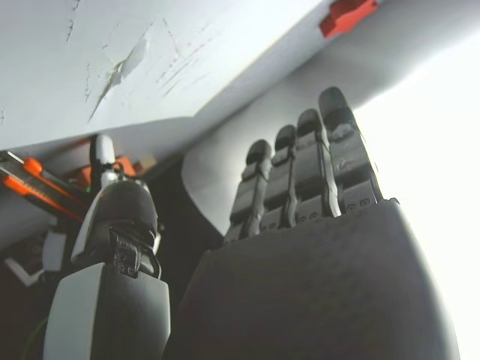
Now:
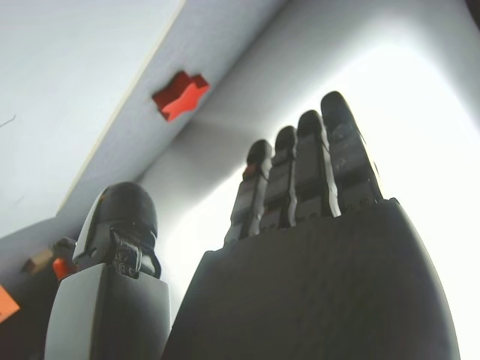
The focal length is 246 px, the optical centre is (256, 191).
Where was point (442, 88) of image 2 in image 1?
out of view
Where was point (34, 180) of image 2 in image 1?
[222, 60]
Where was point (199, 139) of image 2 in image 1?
[321, 72]
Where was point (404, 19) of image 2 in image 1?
out of view
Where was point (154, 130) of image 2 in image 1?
[297, 49]
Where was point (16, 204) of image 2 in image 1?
[194, 83]
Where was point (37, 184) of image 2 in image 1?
[217, 68]
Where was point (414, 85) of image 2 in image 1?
out of view
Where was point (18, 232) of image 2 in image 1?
[164, 121]
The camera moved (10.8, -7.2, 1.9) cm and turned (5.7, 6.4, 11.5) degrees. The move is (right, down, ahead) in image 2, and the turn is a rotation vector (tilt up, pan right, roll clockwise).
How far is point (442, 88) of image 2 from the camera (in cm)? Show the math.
Match in image 1: out of view, so can't triangulate
Depth by eye ≈ 25.8 cm
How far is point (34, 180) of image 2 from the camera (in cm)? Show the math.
Match in image 1: (222, 60)
Lens distortion: small
Without the rotation = (222, 60) rotated by (-5.7, -6.4, -11.5) degrees = (173, 99)
Disparity in x = 173 - 34 = 139 px
Pixels from centre = 173 - 256 = -83 px
Depth = (focal length * move right - pixels from centre * move ahead) / disparity = (246 * 10.8 - (-83) * 1.9) / 139 = (2656.8 - (-157.7)) / 139 = 2814.5 / 139 = 20.2 cm
